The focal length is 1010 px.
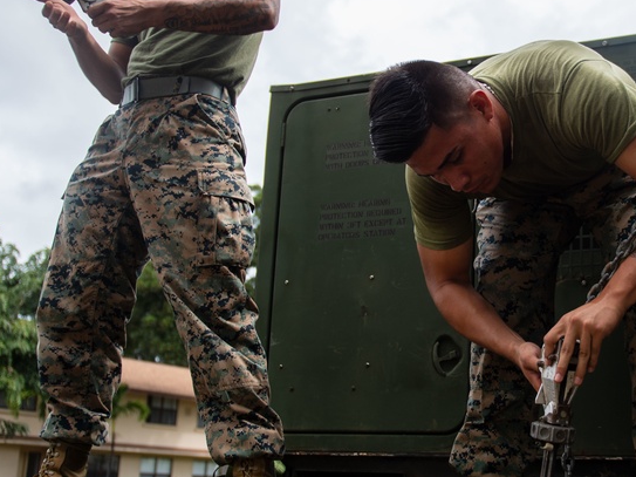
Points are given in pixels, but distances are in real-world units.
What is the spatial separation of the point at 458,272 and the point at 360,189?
3.42 feet

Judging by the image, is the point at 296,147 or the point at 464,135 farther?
the point at 296,147

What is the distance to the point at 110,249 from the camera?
2794 millimetres

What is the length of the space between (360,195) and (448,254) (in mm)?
1019

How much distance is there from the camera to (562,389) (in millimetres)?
1993

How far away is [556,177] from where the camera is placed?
2526 mm

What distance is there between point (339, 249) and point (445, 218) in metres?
0.99

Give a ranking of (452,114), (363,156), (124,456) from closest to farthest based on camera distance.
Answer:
(452,114) → (363,156) → (124,456)

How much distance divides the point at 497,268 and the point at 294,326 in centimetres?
116

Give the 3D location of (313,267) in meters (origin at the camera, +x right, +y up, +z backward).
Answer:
(-0.01, -0.10, -3.62)

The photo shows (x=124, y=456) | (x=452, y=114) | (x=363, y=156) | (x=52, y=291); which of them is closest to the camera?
(x=452, y=114)

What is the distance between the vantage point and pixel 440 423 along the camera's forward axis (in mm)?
3233

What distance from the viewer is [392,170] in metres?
3.53

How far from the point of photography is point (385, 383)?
3365 millimetres

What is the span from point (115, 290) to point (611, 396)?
57.7 inches

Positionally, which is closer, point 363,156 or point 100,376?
point 100,376

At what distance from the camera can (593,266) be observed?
3.06m

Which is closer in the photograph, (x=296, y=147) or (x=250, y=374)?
(x=250, y=374)

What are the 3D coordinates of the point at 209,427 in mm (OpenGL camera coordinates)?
(-269, -471, -2577)

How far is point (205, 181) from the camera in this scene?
8.82 ft

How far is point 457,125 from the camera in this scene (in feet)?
7.58

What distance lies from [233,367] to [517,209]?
85 cm

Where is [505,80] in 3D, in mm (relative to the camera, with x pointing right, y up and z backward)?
(464, 392, -2459)
